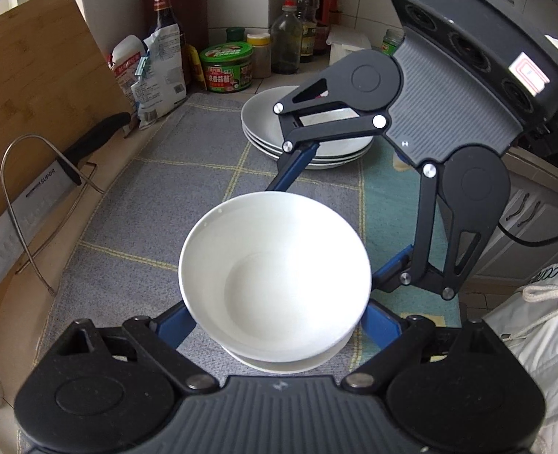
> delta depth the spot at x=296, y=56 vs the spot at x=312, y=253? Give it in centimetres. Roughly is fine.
34 cm
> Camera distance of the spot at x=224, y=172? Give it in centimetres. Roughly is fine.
33 cm
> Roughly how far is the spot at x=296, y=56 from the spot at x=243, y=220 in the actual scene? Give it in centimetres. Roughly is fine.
51 cm
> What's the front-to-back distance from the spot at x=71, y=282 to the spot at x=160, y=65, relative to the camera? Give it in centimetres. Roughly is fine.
13 cm
